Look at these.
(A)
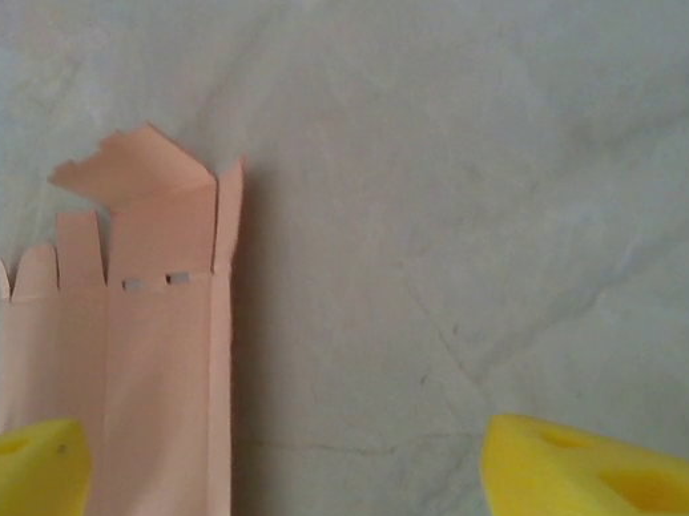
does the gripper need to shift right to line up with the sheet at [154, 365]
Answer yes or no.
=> No
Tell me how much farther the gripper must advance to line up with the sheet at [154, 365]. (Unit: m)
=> 0.141 m
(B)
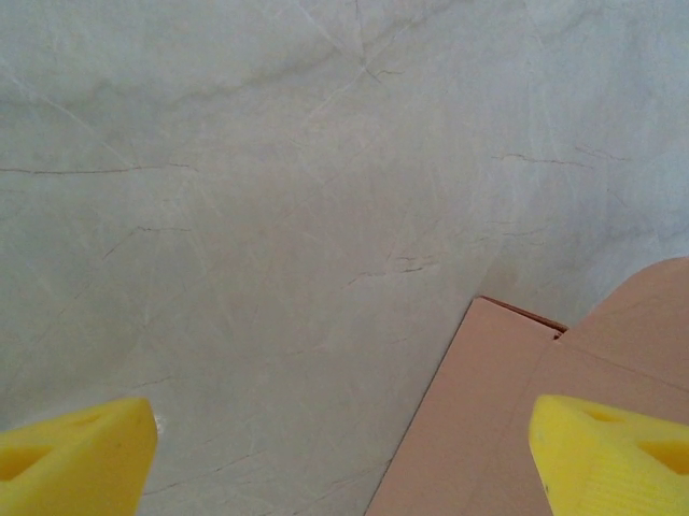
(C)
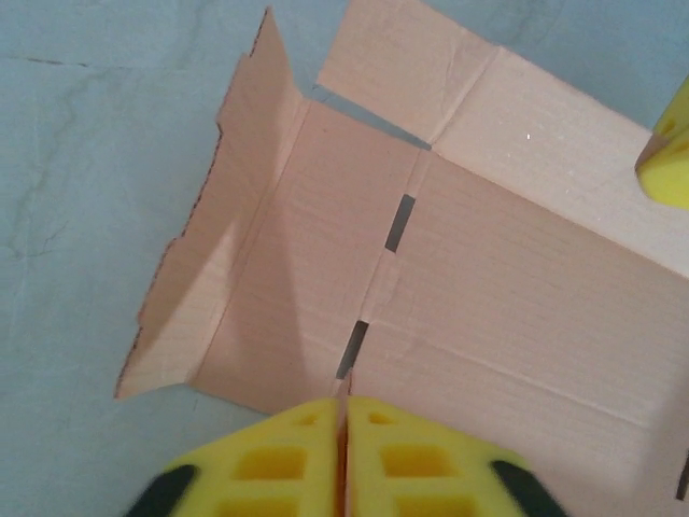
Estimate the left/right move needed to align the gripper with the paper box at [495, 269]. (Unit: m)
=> Right: 0.056 m
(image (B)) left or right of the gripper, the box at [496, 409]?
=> Right
